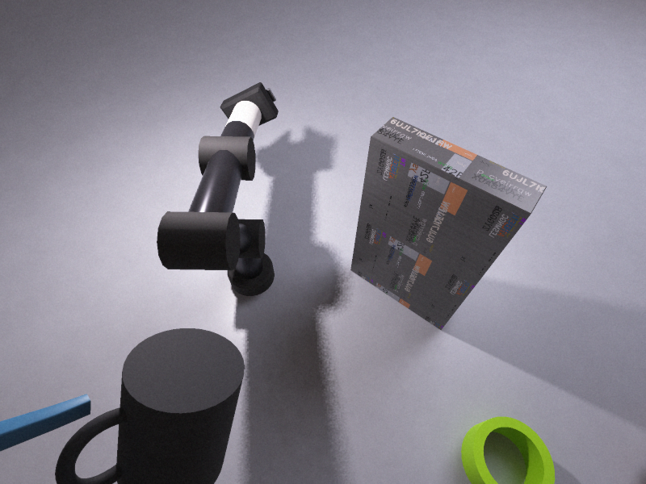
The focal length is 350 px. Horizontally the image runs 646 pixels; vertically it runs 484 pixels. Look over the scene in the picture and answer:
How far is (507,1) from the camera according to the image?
141.6 cm

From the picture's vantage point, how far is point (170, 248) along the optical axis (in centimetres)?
34.9

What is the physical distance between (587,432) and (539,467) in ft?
0.401

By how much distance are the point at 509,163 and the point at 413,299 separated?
1.619 ft

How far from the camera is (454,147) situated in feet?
1.339

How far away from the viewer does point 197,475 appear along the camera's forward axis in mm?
248

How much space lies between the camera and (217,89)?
3.368 ft

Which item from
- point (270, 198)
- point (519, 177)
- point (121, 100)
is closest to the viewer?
point (519, 177)

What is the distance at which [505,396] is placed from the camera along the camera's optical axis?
0.546m

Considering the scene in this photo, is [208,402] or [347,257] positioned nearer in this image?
[208,402]

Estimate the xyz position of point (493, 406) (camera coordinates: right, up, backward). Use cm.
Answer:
(26.2, -25.4, -53.7)

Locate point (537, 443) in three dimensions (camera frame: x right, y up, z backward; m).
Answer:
(0.287, -0.269, -0.468)

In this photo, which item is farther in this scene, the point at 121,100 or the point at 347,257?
the point at 121,100

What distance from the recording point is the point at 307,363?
572 millimetres

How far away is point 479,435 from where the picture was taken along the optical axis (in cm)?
47.2

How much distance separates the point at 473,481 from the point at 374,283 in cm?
32.2

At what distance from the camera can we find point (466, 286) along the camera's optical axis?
48.8cm

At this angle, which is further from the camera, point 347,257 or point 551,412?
point 347,257

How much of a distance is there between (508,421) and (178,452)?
446 millimetres

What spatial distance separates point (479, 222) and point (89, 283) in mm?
671

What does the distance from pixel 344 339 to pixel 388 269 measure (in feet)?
0.461

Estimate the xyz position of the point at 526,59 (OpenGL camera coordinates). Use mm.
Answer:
(670, 601, -1149)

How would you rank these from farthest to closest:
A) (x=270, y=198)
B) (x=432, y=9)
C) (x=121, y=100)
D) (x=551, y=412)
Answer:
1. (x=432, y=9)
2. (x=121, y=100)
3. (x=270, y=198)
4. (x=551, y=412)
